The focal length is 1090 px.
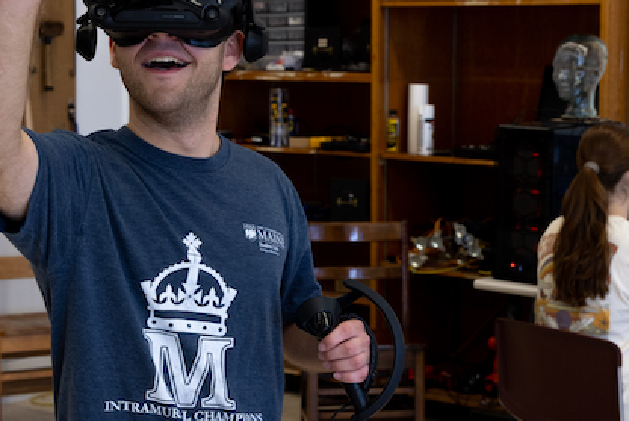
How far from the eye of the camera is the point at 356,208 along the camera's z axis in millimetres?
4596

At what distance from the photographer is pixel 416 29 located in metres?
4.62

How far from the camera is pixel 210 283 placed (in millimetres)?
1337

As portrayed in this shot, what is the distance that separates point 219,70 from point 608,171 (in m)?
1.76

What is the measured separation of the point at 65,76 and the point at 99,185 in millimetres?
3742

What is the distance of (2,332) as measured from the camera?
4.19 meters

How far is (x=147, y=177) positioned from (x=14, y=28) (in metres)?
0.30

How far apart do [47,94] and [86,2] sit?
3.74m

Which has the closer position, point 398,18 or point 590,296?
point 590,296

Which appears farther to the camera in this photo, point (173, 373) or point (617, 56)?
point (617, 56)

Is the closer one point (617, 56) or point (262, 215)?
point (262, 215)

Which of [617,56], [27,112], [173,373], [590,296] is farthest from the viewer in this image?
[27,112]

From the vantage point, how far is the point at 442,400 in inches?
172

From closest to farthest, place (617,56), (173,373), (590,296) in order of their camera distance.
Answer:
(173,373) < (590,296) < (617,56)

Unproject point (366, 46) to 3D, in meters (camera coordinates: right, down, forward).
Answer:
(0.22, -0.70, 4.67)

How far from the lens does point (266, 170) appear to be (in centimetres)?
152

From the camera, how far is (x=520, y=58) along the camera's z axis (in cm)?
459

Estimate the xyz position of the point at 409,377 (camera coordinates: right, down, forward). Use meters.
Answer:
(0.36, 0.63, 4.15)

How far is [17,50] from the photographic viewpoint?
1126 mm

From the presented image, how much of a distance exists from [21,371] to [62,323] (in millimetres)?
3137

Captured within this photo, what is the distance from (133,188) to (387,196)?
329cm

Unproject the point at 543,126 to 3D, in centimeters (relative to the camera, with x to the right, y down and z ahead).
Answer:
(78, -29, 368)

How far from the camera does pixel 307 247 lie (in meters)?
1.56
